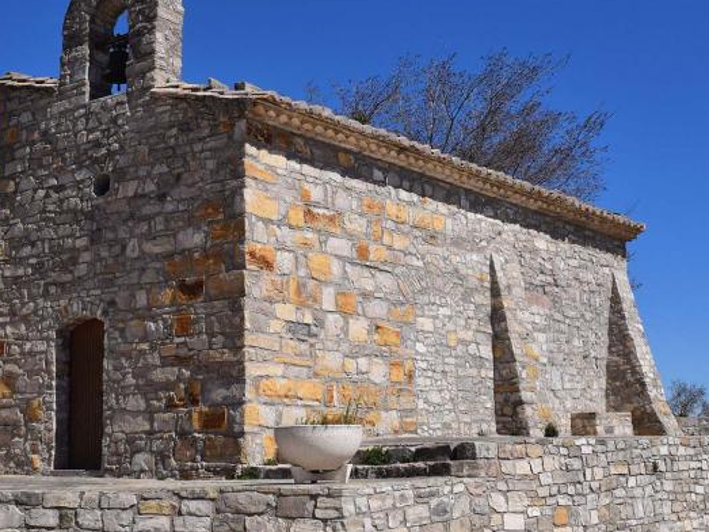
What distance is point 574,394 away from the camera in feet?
58.8

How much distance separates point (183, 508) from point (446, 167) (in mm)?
7642

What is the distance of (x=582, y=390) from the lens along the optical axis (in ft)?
59.8

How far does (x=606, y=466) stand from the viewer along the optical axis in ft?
41.1

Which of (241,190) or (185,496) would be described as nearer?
(185,496)

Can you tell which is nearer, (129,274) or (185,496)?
(185,496)

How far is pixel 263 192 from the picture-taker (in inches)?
488

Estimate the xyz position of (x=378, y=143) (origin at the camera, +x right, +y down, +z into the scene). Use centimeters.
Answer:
(30, -154, 1381)

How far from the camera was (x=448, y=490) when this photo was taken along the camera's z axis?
9.67 meters

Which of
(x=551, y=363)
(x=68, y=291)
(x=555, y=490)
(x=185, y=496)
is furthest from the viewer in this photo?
(x=551, y=363)

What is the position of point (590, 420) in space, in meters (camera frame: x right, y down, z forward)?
(3.35, 2.19, 16.01)

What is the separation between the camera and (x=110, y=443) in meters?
12.9

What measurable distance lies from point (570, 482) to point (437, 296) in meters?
3.85

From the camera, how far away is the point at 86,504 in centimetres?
902

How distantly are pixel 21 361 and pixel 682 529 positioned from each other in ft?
28.5

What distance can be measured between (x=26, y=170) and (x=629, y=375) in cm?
1082

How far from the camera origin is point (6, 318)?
14.3 meters

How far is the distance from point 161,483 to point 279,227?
350cm

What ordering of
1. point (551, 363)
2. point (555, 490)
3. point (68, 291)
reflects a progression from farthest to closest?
point (551, 363) → point (68, 291) → point (555, 490)

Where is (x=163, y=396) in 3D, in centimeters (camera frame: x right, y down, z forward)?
(-220, 151, 1253)

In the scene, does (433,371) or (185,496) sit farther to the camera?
(433,371)

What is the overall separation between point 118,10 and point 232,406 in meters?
5.82

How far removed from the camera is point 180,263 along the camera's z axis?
1259 cm
